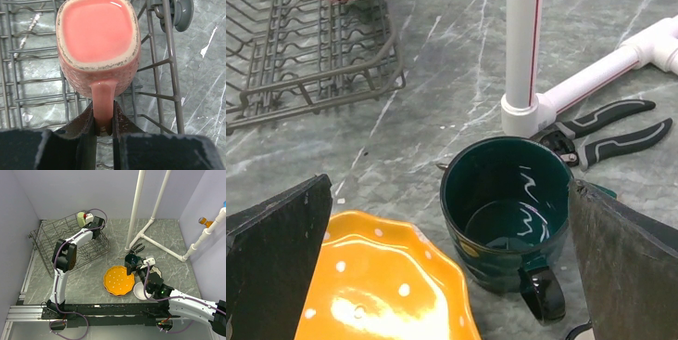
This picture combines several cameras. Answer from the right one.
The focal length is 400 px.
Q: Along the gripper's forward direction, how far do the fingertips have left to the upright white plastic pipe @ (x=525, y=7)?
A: 15.9cm ahead.
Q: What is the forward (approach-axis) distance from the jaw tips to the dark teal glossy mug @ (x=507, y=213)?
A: 8.5cm forward.
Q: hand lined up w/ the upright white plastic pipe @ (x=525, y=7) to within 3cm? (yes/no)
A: No.
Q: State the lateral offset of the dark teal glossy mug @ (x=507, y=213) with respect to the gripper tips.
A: Just about 4.4cm to the right.
